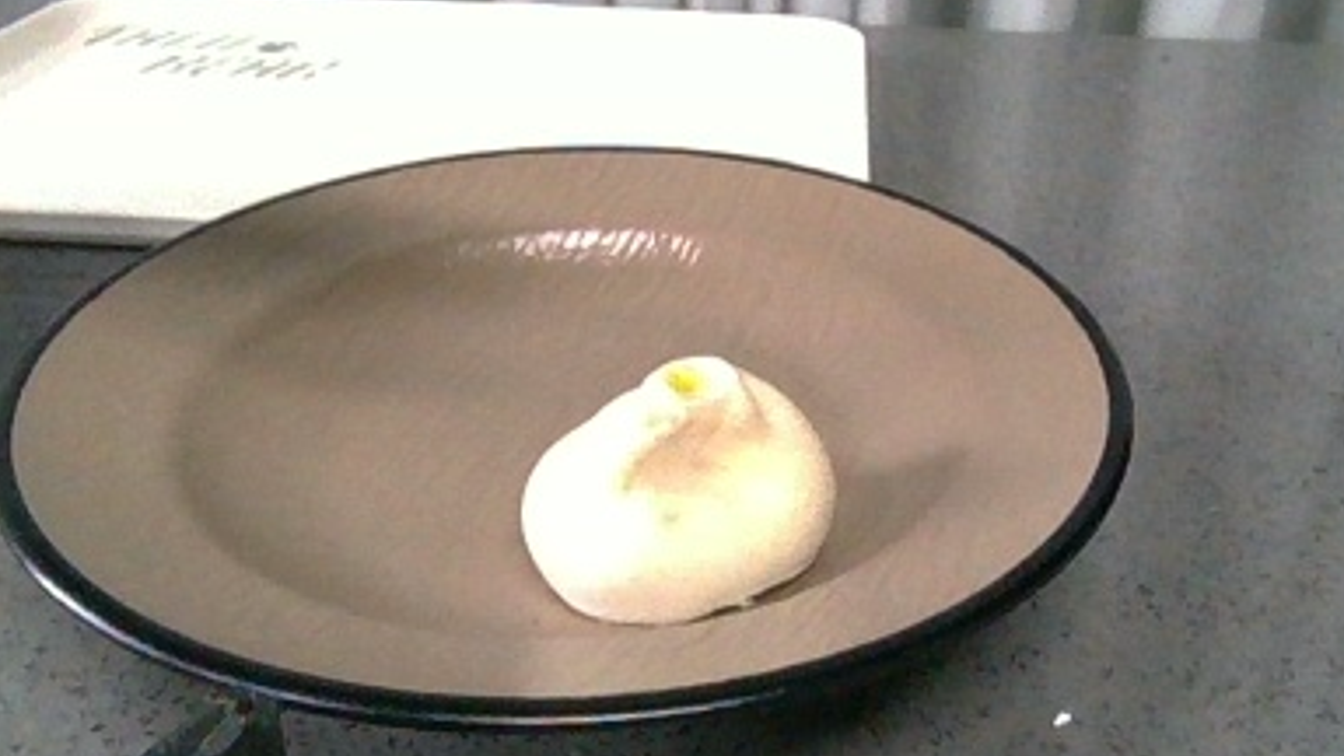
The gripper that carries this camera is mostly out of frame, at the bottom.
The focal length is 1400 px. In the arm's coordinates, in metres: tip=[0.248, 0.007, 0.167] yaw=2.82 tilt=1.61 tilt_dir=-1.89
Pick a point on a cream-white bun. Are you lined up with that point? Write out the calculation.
Cream-white bun: pixel (680, 491)
Spot straight below the gripper: below the image
Gap right in the image ~ -0.016 m
Gap up in the image ~ 0.126 m
Image right, in the arm's axes = (cos(yaw), sin(yaw)) = (cos(2.82), sin(2.82)) = (-0.949, 0.316)
Image up, in the arm's axes = (-sin(yaw), cos(yaw)) = (-0.316, -0.949)
Move = gap right * image right + gap up * image up = -0.016 * (-0.949, 0.316) + 0.126 * (-0.316, -0.949) = (-0.025, -0.125) m
New position = tip + move = (0.248, 0.007) + (-0.025, -0.125) = (0.223, -0.118) m
Length of the move = sqrt((-0.025)**2 + (-0.125)**2) = 0.127 m
Lined up (within 0.02 m)? 0.127 >= 0.02, so no
